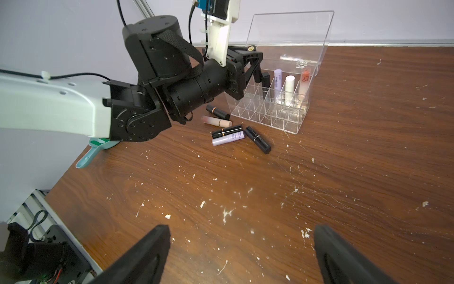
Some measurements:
To be level with the cream-white tube at (x=215, y=121), the gripper must still advance 14 in.
With respect to the gripper tips, the lateral displacement of the cream-white tube at (x=215, y=121) is 2 in to the left.
